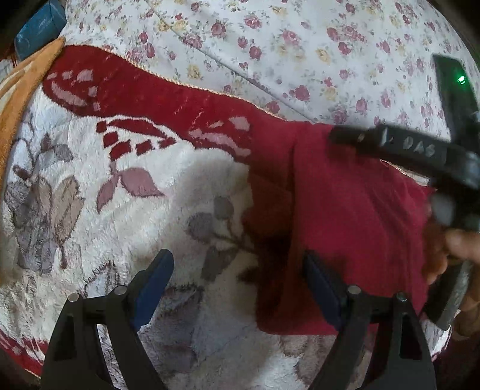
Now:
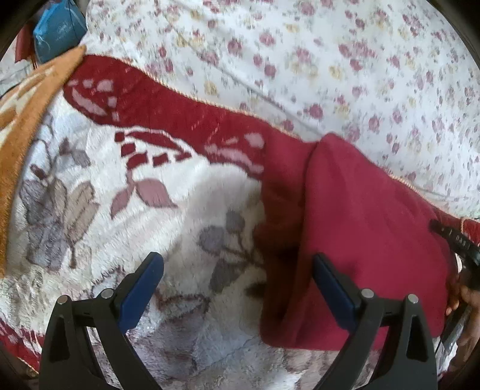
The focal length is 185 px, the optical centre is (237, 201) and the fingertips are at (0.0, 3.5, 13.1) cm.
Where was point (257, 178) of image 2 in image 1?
[243, 162]
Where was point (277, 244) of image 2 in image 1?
[266, 231]
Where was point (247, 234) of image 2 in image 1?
[236, 219]
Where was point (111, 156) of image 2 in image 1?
[93, 147]
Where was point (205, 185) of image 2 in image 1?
[191, 171]
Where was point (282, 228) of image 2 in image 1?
[271, 214]
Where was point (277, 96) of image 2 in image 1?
[263, 78]
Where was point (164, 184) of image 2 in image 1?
[149, 173]
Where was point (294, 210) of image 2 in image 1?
[282, 196]
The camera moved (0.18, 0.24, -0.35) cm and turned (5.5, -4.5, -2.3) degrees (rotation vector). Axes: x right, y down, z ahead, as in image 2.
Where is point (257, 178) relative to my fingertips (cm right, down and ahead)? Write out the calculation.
In image 1: (243, 162)
Lens distortion: small
Without the rotation = (243, 162) rotated by (-5.5, 4.5, 2.3) degrees = (259, 181)
Shift in y = 181 - 178 = 3 px, too small to triangulate
Estimated depth: about 19.9 cm
Right of the camera = (x - centre x) * depth / focal length = (257 - 237) * 19.9 / 185 = 2.2 cm
Down from the camera = (y - centre y) * depth / focal length = (178 - 201) * 19.9 / 185 = -2.5 cm
Offset = (right, down, depth) - fingertips = (2.2, -2.5, 19.9) - (0.0, 3.5, 13.1) = (2.2, -6.0, 6.8) cm
Is that point where the fingertips would close? no
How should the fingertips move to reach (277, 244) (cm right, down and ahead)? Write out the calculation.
In image 1: (266, 231)
Lens distortion: small
Without the rotation = (266, 231) rotated by (-5.5, 4.5, 2.3) degrees = (280, 252)
Shift in y = 252 - 244 = 8 px, too small to triangulate
Estimated depth: about 14.0 cm
Right of the camera: about 3.1 cm
Down from the camera: about 3.4 cm
Offset = (right, down, depth) - fingertips = (3.1, 3.4, 14.0) - (0.0, 3.5, 13.1) = (3.1, -0.1, 0.9) cm
Is that point where the fingertips would close? maybe
